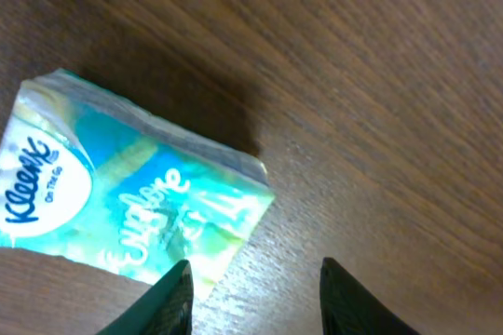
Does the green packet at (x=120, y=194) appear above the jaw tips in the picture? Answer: Yes.
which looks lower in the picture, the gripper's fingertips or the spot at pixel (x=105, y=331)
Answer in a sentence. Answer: The spot at pixel (x=105, y=331) is lower in the picture.
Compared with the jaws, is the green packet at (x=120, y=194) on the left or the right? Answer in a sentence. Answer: To grasp the green packet at (x=120, y=194), the jaws have to slide left.
